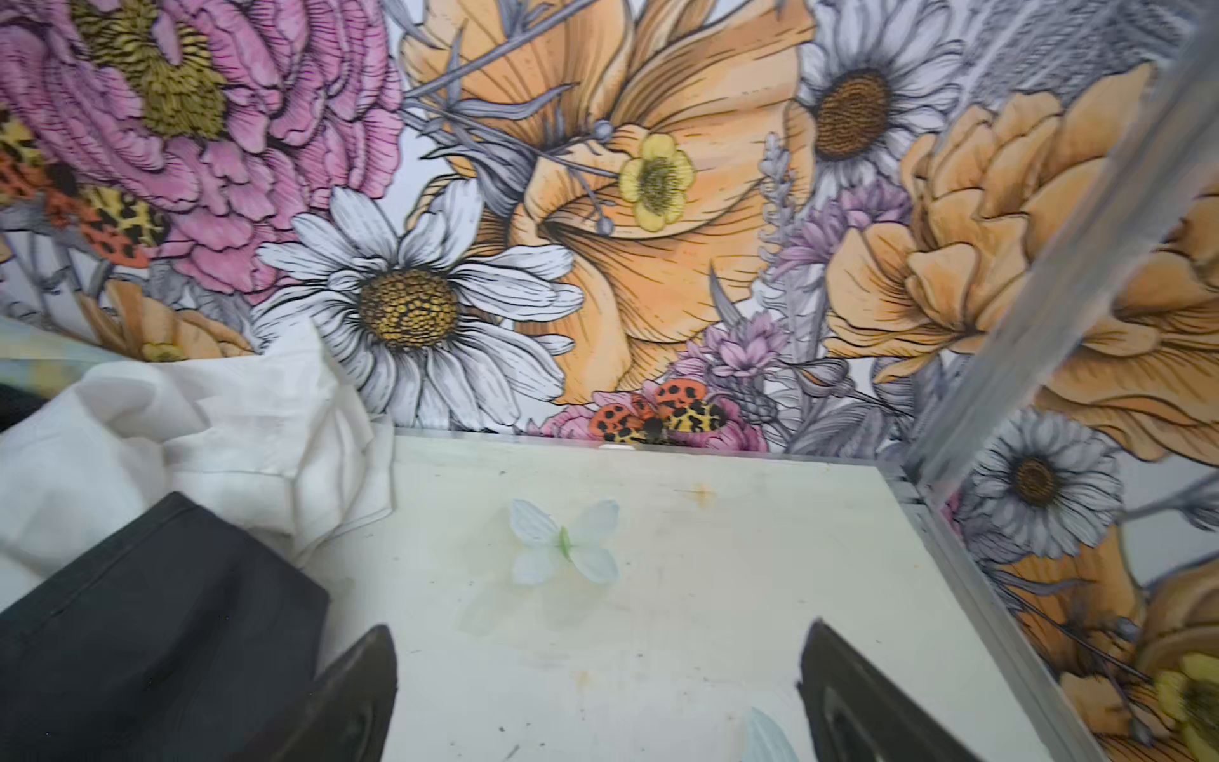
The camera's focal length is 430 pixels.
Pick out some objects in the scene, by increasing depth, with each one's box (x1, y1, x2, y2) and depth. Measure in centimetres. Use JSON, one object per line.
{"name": "black cloth", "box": [0, 493, 328, 762], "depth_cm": 22.9}
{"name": "white cloth", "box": [0, 321, 393, 609], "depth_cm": 33.8}

